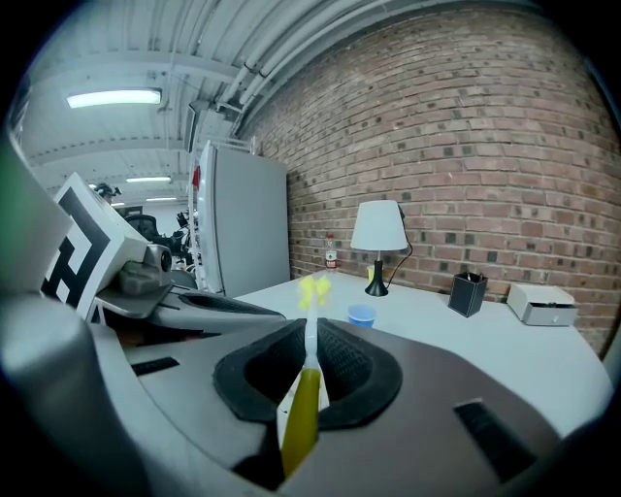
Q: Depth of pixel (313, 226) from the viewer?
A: 38.2 inches
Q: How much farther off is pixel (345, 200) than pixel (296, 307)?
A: 11.2 inches
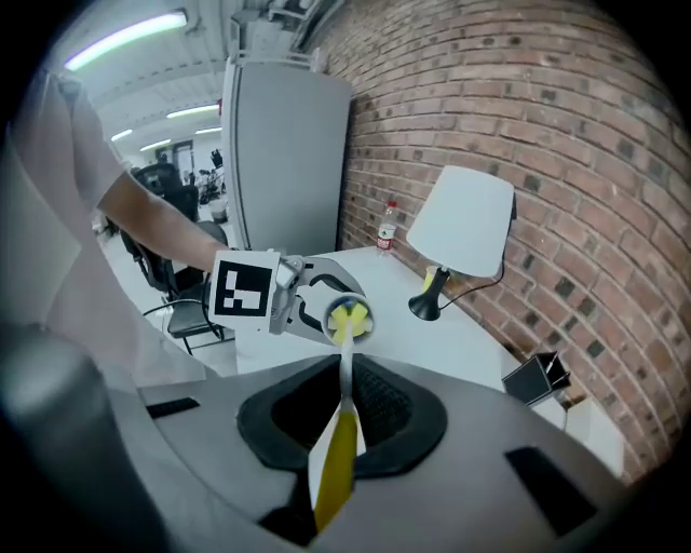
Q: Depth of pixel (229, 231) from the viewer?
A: 101.4 inches
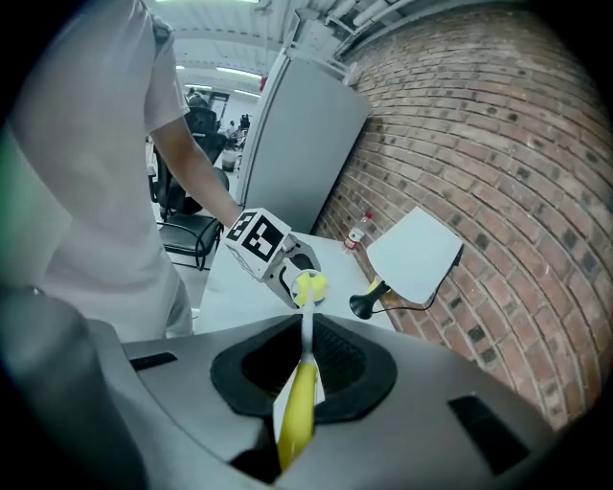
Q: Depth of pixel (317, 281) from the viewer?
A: 7.6 inches
